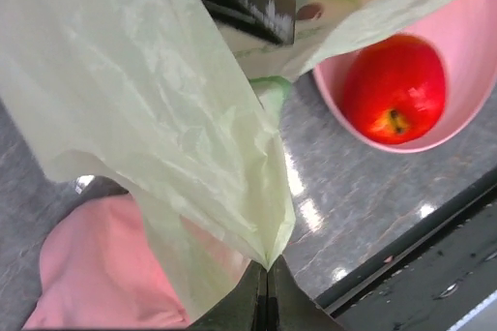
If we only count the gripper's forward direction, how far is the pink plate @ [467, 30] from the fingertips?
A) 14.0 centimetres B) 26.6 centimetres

B)

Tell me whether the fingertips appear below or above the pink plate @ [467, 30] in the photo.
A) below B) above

A)

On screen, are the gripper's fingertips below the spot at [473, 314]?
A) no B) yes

A)

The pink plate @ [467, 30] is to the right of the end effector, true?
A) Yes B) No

A)

